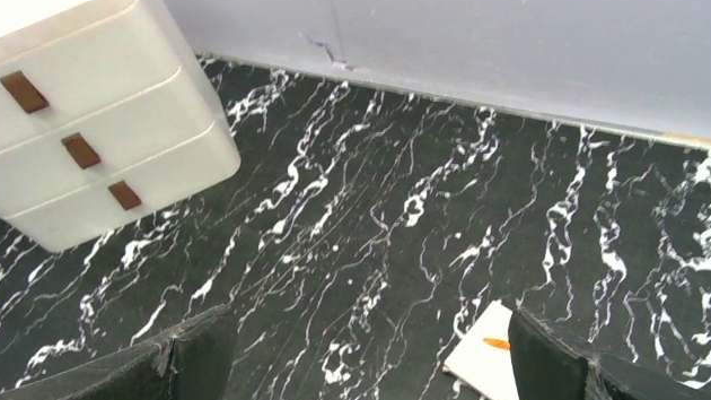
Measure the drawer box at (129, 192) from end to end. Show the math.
Real span ≈ 26.4 cm
Endpoints: (31, 236), (234, 146)
Span in pixels = sqrt((234 - 31)^2 + (236 - 146)^2) = 222 px
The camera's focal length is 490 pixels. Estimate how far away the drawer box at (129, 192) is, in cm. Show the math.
Depth = focal length * real span / span in pixels = 490 * 26.4 / 222 = 58.3 cm
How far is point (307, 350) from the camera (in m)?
0.488
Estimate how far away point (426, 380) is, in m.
0.452
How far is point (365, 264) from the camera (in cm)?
53.0
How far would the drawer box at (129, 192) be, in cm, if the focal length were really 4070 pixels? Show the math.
Depth = focal length * real span / span in pixels = 4070 * 26.4 / 222 = 484.0 cm
